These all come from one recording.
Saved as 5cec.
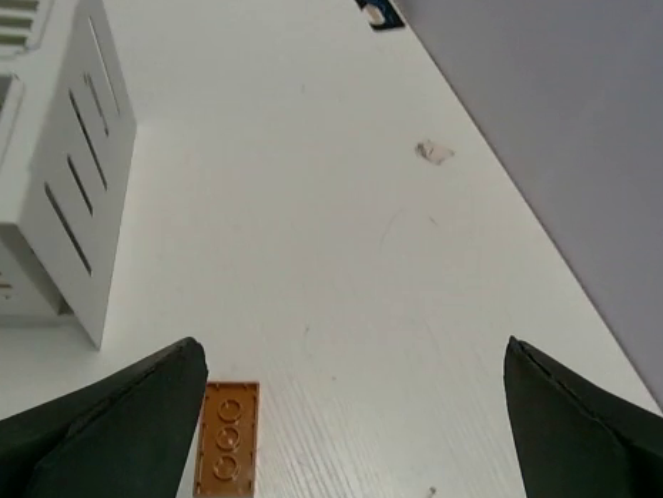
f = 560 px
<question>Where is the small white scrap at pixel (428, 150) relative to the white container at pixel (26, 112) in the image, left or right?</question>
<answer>Right</answer>
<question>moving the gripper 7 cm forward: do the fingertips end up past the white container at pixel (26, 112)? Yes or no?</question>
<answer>No</answer>
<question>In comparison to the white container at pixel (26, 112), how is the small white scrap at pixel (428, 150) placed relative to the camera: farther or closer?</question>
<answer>Farther</answer>
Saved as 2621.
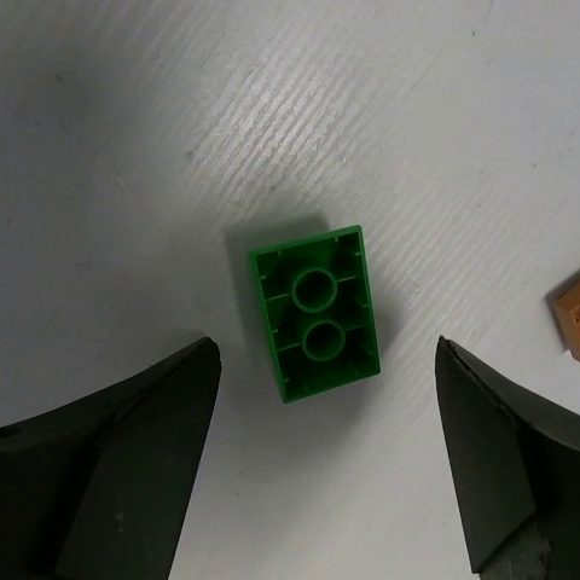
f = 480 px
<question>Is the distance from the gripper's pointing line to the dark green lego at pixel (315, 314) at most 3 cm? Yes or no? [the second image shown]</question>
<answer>Yes</answer>
